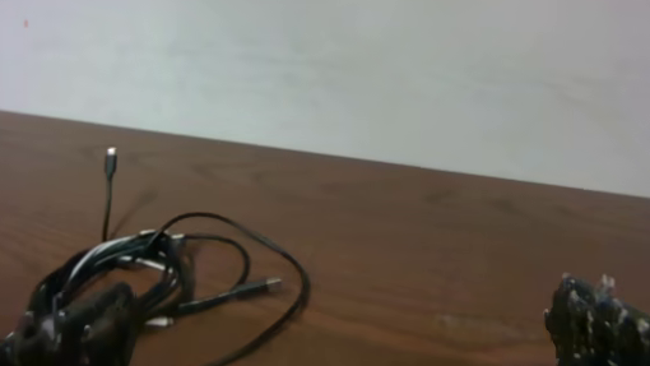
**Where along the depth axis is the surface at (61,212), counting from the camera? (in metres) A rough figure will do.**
Approximately 0.49 m.

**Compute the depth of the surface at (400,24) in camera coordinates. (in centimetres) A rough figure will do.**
Approximately 55 cm.

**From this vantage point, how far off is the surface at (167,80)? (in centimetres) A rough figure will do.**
Approximately 67 cm.

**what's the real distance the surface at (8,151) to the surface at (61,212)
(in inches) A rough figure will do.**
Approximately 9 in.

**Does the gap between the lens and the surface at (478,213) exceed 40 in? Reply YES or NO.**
NO.

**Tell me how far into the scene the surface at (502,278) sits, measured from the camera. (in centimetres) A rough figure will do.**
Approximately 40 cm.

